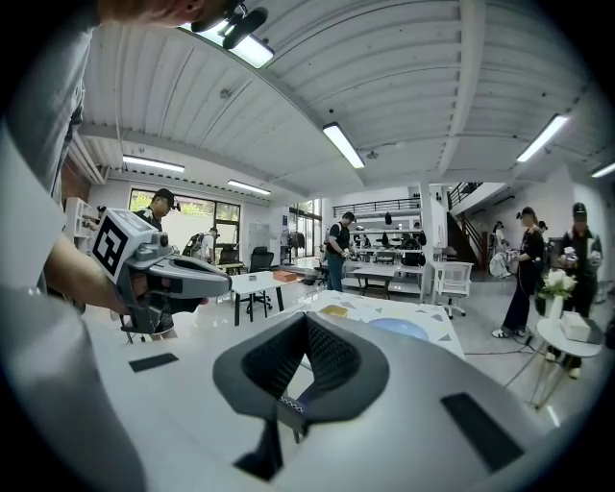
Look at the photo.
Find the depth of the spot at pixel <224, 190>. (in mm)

4229 millimeters

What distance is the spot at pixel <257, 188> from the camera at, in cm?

349.6 centimeters

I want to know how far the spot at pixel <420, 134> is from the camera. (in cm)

166.9 centimeters

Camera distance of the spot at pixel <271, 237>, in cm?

542.6 centimeters

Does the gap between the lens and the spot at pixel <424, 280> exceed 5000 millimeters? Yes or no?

No

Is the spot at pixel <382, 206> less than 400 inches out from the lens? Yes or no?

Yes

